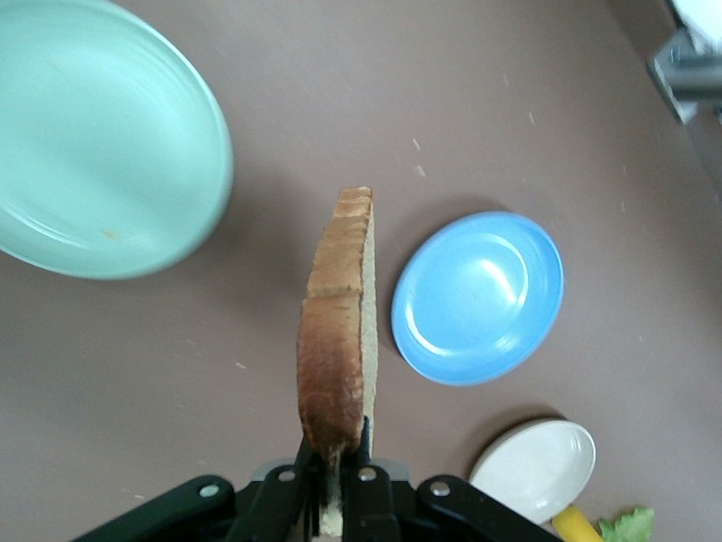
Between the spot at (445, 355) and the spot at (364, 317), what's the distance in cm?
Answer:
36.9 cm
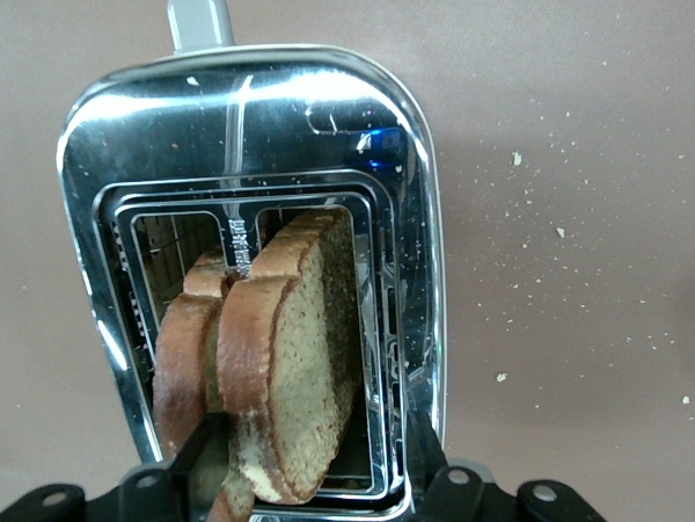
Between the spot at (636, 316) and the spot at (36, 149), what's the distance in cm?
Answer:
50.5 cm
